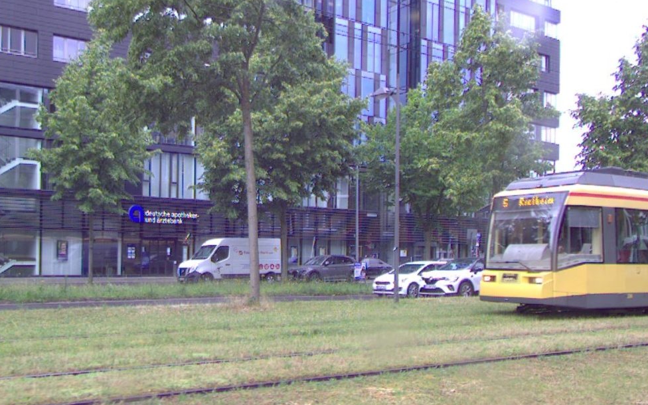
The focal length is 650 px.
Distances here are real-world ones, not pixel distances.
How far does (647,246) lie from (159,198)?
30.1m

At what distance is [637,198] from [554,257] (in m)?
2.72

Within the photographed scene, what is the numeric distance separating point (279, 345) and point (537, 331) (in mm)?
4858

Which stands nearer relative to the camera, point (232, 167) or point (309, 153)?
point (232, 167)

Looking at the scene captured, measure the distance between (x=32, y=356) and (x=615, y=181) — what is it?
14.5 meters

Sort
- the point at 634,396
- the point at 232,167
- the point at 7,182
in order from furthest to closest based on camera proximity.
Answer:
the point at 7,182
the point at 232,167
the point at 634,396

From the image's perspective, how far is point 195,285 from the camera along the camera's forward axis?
24.2 metres

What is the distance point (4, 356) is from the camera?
285 inches

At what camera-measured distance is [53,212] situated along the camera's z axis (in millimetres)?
37371

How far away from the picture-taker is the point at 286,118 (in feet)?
90.4

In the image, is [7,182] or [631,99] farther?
[7,182]

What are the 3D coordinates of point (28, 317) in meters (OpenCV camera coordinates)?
(-5.69, 2.13, 11.80)

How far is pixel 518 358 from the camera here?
8.92 m

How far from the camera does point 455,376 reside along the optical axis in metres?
7.54

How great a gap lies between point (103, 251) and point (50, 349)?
4312 centimetres

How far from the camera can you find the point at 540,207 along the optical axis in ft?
55.9

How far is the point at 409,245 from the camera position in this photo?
56.5 metres

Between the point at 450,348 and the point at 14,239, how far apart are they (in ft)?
118

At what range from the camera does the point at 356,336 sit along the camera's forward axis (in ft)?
33.6

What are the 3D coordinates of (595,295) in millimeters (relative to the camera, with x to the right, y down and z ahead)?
(6168, 2106, 16381)

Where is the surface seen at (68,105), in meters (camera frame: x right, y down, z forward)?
(-9.58, -3.54, 23.68)

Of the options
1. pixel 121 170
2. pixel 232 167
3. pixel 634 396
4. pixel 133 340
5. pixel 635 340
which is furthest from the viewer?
pixel 232 167

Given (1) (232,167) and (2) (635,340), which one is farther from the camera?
(1) (232,167)
